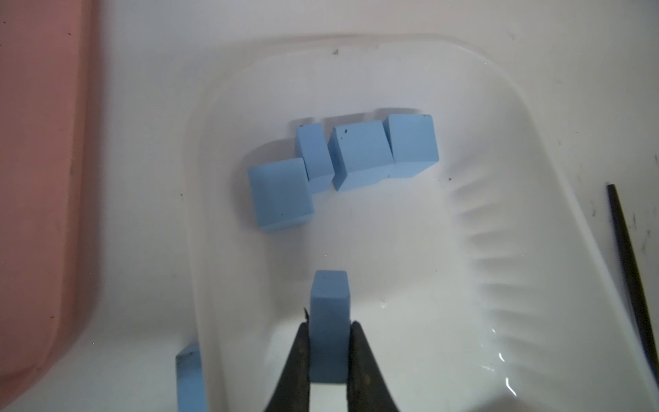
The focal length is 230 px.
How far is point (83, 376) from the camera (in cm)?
11.5
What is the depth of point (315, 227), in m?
0.147
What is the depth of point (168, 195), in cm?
13.9
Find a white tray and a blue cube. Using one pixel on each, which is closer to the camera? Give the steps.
White tray: pixel (488, 311), depth ≈ 15.5 cm
Blue cube: pixel (282, 202), depth ≈ 11.8 cm
Comparison: 11.8 < 15.5
Closer: blue cube
